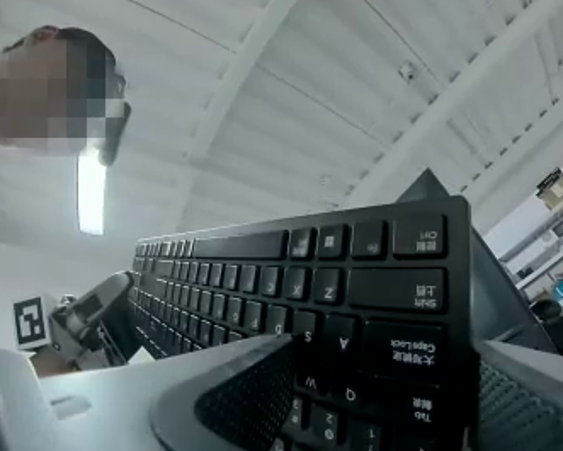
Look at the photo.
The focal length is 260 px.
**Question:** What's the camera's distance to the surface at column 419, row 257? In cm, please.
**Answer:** ~9.0 cm

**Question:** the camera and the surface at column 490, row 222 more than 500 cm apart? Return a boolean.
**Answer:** false

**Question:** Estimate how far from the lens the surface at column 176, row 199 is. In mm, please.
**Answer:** ~2088 mm

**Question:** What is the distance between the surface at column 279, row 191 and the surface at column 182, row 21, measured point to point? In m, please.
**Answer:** ~1.536 m

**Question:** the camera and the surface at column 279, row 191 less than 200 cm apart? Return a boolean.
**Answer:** false

